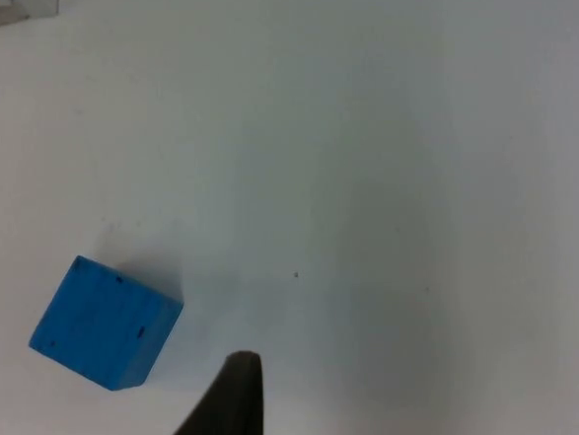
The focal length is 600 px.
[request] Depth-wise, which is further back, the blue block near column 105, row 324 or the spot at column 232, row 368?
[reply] blue block near column 105, row 324
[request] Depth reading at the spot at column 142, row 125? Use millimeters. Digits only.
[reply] 368
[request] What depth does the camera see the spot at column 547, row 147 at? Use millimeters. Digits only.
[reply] 348
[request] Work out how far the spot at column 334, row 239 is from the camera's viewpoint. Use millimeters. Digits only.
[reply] 344
